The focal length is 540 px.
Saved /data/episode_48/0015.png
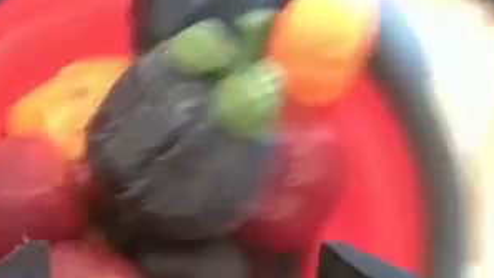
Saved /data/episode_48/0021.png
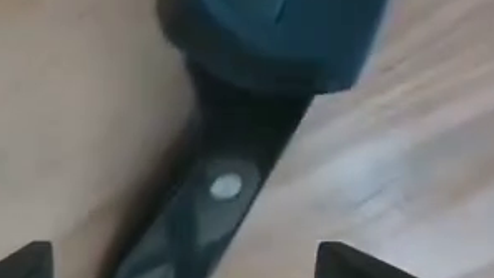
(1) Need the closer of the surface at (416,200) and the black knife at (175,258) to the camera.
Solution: black knife at (175,258)
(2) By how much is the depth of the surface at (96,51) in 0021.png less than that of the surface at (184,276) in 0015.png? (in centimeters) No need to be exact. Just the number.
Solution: 7
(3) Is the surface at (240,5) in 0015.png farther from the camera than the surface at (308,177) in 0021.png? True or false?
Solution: True.
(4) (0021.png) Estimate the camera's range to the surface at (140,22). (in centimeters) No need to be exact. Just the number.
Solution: 10
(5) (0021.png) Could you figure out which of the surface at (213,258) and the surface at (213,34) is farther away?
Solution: surface at (213,258)
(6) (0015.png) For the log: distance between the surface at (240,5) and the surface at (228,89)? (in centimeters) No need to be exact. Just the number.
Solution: 6
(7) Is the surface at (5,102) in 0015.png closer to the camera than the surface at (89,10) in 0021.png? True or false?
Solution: False.
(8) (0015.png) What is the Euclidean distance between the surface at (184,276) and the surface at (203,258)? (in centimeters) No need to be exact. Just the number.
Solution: 1
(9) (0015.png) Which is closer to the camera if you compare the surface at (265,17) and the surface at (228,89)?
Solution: surface at (228,89)
